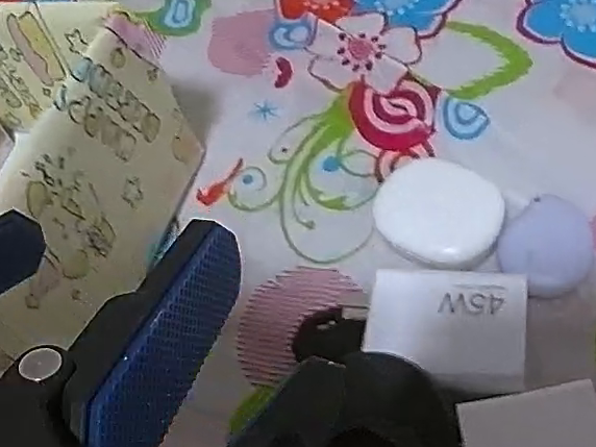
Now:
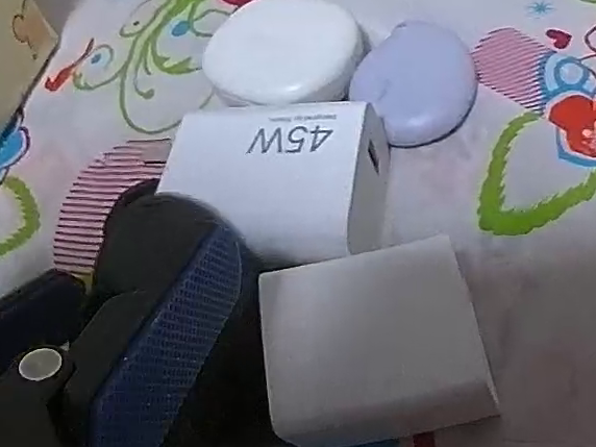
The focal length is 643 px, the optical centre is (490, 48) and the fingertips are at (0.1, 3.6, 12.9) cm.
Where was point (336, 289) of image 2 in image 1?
[513, 416]
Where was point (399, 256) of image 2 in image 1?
[556, 394]
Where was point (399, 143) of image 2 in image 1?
[536, 295]
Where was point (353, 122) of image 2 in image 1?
[520, 294]
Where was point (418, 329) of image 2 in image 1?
[572, 443]
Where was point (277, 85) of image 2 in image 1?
[441, 247]
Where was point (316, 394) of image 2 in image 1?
out of view
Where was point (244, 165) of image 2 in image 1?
[436, 321]
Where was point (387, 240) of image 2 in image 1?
[528, 369]
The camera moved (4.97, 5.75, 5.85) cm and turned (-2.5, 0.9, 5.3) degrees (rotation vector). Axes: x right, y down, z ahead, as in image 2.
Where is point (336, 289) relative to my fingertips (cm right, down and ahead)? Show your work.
Match in image 1: (513, 416)
Lens distortion: too large to triangulate
Depth ~ 12.9 cm
Right of the camera ~ -3.3 cm
Down from the camera ~ 5.2 cm
Offset = (right, down, depth) - fingertips = (-3.3, 5.2, 12.9) - (0.1, 3.6, 12.9) = (-3.4, 1.6, 0.0) cm
Between the fingers? maybe
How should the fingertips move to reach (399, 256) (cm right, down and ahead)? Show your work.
Match in image 1: (556, 394)
Lens distortion: too large to triangulate
Depth ~ 13.4 cm
Right of the camera ~ -2.0 cm
Down from the camera ~ 4.5 cm
Offset = (right, down, depth) - fingertips = (-2.0, 4.5, 13.4) - (0.1, 3.6, 12.9) = (-2.1, 0.9, 0.5) cm
Between the fingers? maybe
